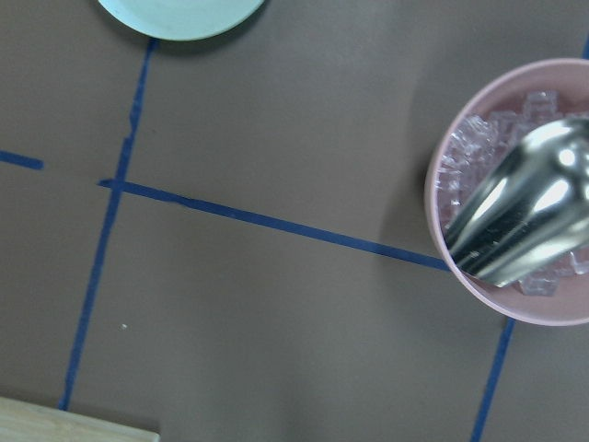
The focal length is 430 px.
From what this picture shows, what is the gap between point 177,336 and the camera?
0.414 metres

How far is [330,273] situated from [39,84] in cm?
32.8

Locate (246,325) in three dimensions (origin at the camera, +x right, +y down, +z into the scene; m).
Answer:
(-0.048, 0.103, 0.415)

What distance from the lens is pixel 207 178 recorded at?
15.97 inches

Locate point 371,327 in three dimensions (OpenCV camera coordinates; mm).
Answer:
(74, 106, 418)

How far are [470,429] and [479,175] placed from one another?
0.256 meters

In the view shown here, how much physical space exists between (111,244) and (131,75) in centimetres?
16.0

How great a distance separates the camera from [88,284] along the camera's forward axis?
40.8 centimetres

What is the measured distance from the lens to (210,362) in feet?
1.365

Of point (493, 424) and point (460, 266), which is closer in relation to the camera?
point (460, 266)

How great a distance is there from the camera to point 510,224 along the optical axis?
1.108ft

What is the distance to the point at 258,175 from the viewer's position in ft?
1.335

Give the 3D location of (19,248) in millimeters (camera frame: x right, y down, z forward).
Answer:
(-263, 27, 405)

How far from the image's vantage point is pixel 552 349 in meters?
0.425

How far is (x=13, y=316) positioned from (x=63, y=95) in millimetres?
217

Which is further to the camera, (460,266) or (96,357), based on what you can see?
(96,357)

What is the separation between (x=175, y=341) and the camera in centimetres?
41.4

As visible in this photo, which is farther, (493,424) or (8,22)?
(493,424)

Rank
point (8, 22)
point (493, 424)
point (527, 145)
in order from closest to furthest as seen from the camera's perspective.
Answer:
point (527, 145)
point (8, 22)
point (493, 424)

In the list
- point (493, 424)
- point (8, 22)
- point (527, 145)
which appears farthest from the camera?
point (493, 424)

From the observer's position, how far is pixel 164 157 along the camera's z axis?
40.3 centimetres

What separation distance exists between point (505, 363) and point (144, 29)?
0.469m

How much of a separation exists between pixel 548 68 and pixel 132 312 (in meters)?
0.414
